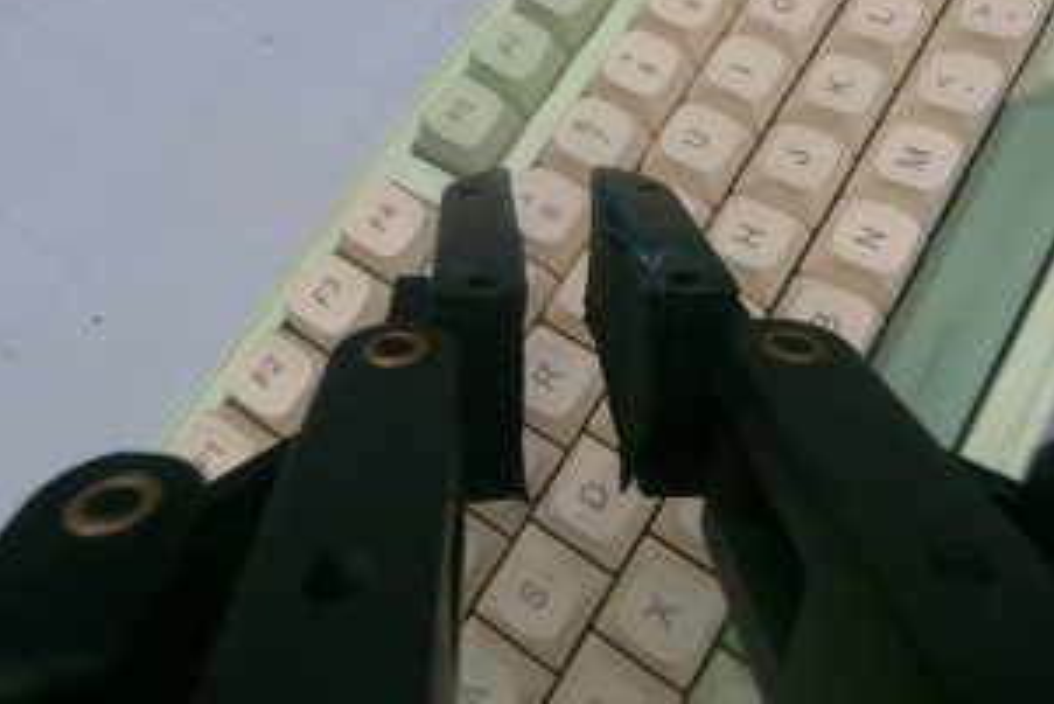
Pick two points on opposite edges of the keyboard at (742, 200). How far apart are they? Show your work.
Actual size ≈ 13.8 cm
Edge pixels: (483, 7), (1045, 426)
Size in the image = √((1045 − 483)² + (426 − 7)²) = 701 px
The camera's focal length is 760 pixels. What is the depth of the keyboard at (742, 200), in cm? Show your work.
Distance from the camera = focal length × actual size ÷ size in the image = 760 × 13.8 ÷ 701 = 15.0 cm
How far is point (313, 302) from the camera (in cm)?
15.0
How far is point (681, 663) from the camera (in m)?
0.119
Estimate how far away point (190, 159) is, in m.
0.227
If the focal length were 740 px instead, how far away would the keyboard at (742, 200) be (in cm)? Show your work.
Distance from the camera = focal length × actual size ÷ size in the image = 740 × 13.8 ÷ 701 = 14.6 cm
